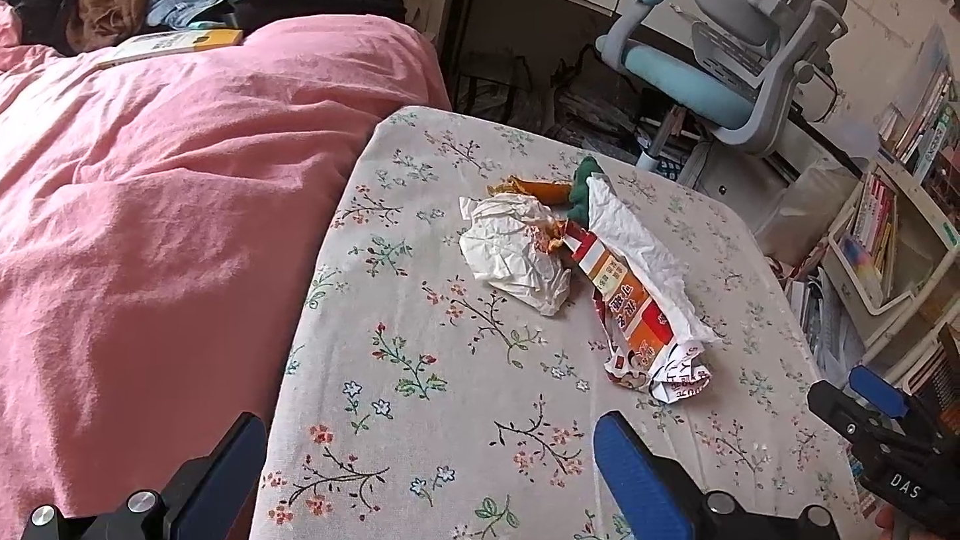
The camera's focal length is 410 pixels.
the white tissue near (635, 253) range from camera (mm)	283
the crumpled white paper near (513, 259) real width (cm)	6
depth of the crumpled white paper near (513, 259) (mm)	268
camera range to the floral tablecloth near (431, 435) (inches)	8
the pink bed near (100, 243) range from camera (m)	0.17
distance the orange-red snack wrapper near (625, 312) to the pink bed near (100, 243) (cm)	32
